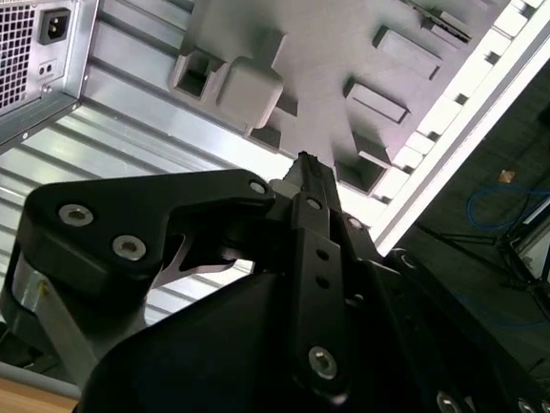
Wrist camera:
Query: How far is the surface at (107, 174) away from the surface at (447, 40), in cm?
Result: 34.0
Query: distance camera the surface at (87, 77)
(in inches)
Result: 13.4
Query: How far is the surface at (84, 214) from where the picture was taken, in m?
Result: 0.079
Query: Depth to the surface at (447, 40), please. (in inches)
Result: 11.2
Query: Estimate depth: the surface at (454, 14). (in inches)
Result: 11.4
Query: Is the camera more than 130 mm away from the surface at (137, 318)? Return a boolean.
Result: False
